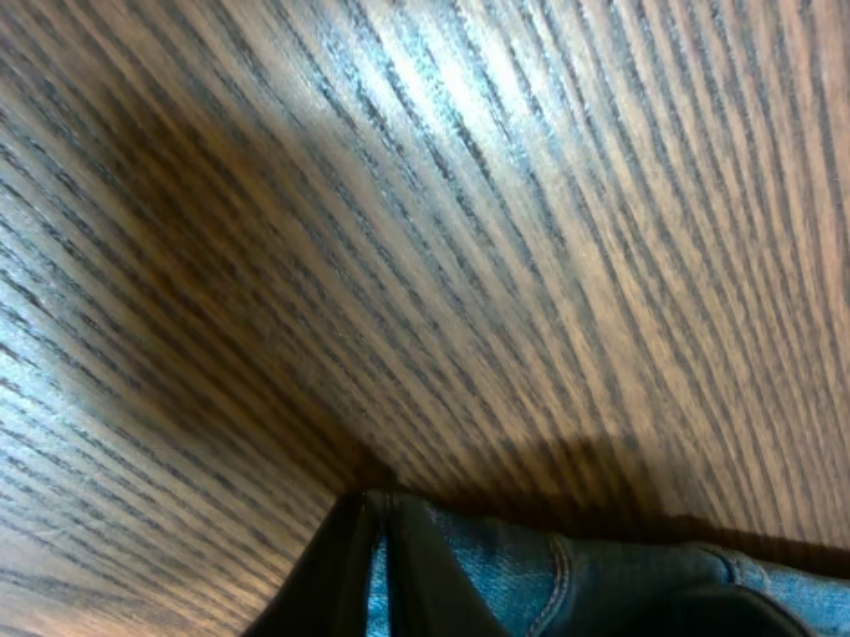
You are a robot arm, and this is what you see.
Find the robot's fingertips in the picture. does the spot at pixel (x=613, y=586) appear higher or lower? lower
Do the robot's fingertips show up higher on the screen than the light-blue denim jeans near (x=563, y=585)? yes
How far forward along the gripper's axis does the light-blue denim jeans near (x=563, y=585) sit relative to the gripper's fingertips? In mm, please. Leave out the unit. 6
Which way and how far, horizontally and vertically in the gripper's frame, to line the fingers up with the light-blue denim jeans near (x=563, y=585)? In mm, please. right 35 and down 23
